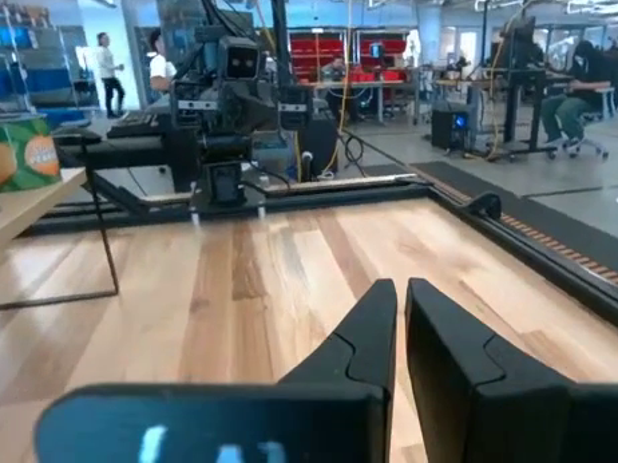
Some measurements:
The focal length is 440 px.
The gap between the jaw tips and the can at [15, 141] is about 39.5 cm.
